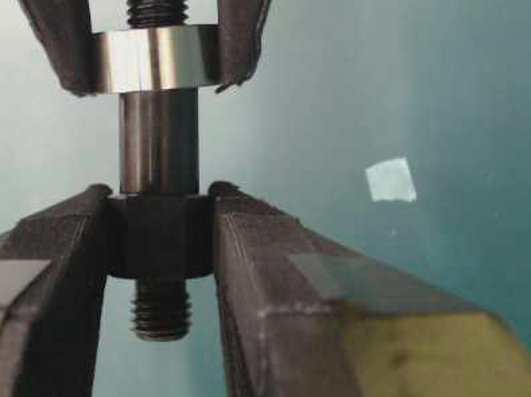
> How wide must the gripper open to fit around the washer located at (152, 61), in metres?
about 0.011 m
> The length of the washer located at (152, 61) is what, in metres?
about 0.020 m
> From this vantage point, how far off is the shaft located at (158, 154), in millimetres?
about 161 mm
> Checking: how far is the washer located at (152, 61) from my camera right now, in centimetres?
about 15.7 cm
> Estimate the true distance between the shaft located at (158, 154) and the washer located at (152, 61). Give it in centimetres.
about 1.7 cm
